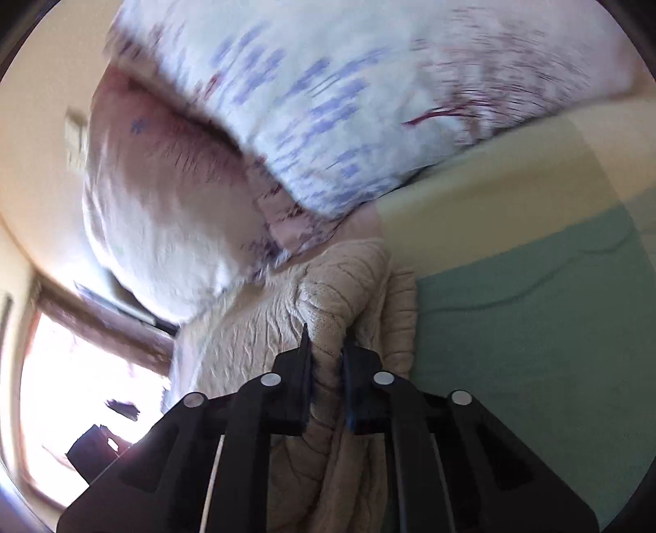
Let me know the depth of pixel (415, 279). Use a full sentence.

Pixel (415, 279) has a depth from the camera of 14 cm.

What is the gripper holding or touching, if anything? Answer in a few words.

a beige cable-knit fabric item

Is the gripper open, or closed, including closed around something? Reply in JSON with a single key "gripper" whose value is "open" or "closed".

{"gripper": "closed"}

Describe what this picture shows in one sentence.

A black two-fingered gripper pinches a beige cable-knit fabric item on a bed with a green and yellow checked cover, next to patterned pillows, with a bright window off to the left.

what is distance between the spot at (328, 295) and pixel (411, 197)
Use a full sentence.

The distance of the spot at (328, 295) from pixel (411, 197) is about 10 cm.

